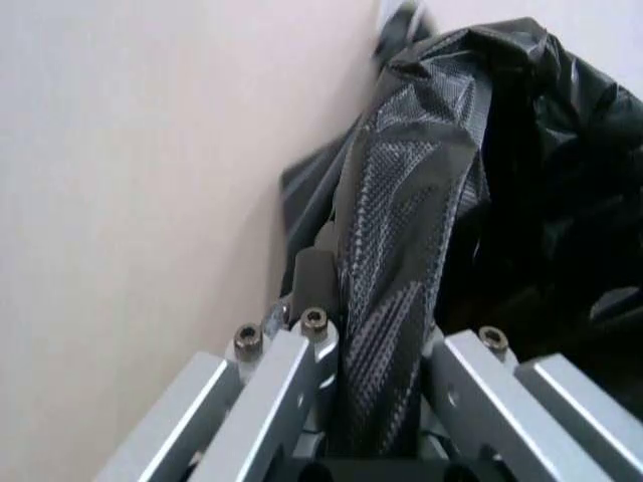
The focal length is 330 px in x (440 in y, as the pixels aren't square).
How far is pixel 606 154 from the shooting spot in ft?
0.507

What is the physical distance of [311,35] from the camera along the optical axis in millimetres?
345

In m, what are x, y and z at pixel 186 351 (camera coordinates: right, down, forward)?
(-0.150, 0.091, 0.365)

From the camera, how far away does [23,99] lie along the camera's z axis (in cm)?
27.9

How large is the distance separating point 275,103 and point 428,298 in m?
0.294

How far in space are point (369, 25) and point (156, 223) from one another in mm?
280

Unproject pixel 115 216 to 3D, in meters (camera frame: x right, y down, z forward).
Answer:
(-0.202, -0.020, 0.318)

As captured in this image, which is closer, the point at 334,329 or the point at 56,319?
the point at 334,329

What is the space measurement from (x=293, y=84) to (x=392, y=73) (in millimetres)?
250

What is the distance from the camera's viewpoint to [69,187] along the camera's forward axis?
301 millimetres

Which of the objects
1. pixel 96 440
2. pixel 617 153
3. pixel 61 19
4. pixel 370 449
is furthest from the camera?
pixel 96 440

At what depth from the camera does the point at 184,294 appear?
1.158ft

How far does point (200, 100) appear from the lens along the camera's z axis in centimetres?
32.3

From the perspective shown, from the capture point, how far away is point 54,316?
0.317 meters

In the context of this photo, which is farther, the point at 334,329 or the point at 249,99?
the point at 249,99

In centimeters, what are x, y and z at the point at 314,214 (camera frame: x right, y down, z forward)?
(-0.5, -2.2, 31.8)

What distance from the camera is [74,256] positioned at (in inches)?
12.32

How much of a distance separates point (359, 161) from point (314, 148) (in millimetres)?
274

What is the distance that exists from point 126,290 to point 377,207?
0.325 metres

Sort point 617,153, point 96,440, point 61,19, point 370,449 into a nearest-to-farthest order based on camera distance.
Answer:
point 370,449
point 617,153
point 61,19
point 96,440

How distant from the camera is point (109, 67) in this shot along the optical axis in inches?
11.56

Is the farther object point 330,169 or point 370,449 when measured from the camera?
point 330,169

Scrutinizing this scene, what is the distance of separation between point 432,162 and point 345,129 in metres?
0.287
